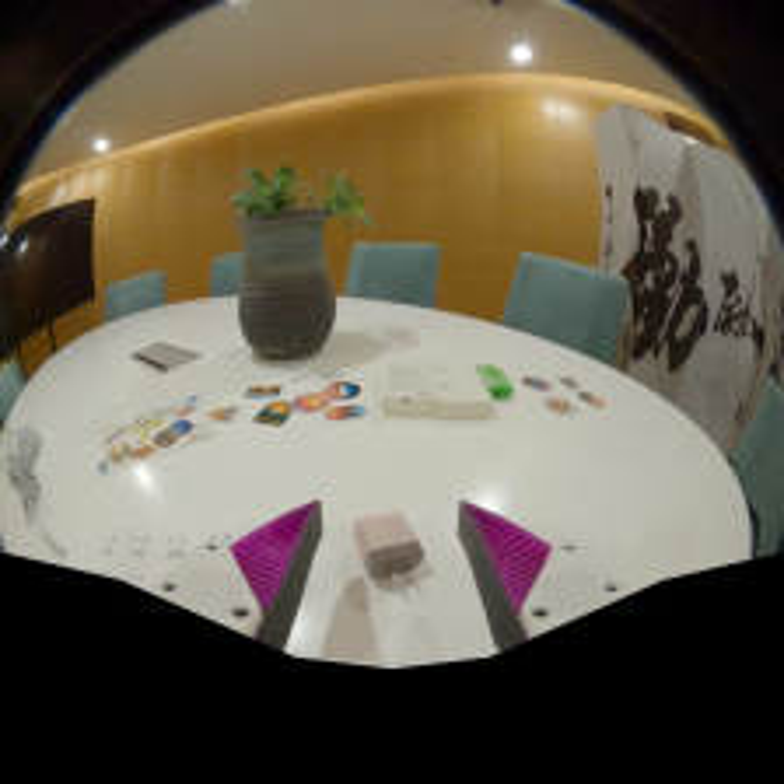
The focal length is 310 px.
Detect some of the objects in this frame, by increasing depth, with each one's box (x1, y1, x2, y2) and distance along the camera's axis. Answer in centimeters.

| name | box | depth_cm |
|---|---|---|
| green plant | [231, 164, 371, 228] | 40.3 |
| white box | [382, 364, 438, 416] | 41.0 |
| round colorful sticker | [542, 396, 578, 416] | 43.6 |
| round colorful sticker | [294, 392, 332, 413] | 43.8 |
| green plastic object | [476, 364, 511, 399] | 45.9 |
| round colorful sticker | [326, 382, 360, 399] | 46.8 |
| gray ceramic vase | [238, 210, 336, 360] | 49.1 |
| gray notebook | [133, 343, 200, 371] | 61.0 |
| teal chair | [500, 252, 630, 364] | 91.1 |
| teal chair | [343, 242, 441, 308] | 140.0 |
| teal chair | [210, 252, 242, 298] | 152.0 |

